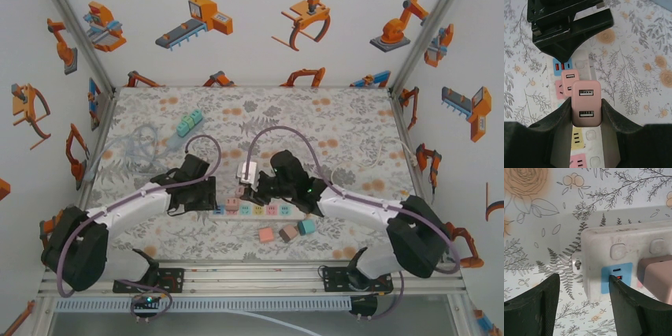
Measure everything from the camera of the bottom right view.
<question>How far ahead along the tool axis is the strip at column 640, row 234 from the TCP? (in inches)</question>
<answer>1.0</answer>
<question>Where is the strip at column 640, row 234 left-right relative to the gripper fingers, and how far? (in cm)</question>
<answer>right 5.3</answer>
